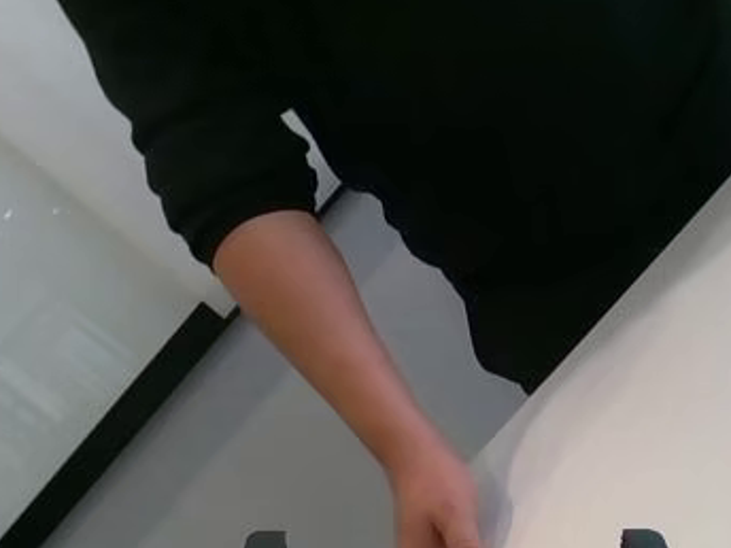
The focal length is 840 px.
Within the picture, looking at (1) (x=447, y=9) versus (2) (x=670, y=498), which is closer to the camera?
(2) (x=670, y=498)

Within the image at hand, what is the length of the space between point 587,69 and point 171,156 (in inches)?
13.09

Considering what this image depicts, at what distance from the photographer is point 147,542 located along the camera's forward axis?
135.7cm

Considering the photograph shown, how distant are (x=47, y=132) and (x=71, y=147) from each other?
3.9 cm

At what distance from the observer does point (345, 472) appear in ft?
4.516

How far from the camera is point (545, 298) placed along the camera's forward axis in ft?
2.547

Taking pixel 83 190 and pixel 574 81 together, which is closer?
pixel 574 81

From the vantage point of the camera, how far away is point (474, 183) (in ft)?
2.346

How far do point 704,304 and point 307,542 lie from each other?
3.236ft

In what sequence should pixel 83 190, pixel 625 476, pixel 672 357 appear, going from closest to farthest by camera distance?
pixel 625 476, pixel 672 357, pixel 83 190

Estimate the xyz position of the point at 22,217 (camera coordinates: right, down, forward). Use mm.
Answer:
(-520, -83, 1298)

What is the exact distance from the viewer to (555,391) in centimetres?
66.2

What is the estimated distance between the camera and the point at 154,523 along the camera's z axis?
4.441ft

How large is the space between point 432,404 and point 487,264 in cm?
64.5

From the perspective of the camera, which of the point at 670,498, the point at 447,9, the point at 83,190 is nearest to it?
the point at 670,498

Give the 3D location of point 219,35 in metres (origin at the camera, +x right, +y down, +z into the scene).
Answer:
(-0.114, -0.187, 0.678)

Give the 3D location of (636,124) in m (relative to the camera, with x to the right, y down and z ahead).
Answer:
(0.219, -0.120, 0.675)

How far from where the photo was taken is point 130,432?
1.329 meters

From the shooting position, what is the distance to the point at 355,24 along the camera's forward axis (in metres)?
0.650

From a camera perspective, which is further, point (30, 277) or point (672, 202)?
point (30, 277)

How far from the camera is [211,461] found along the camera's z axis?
4.433 feet

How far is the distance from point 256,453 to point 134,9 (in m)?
0.847

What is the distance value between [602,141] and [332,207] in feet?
2.263
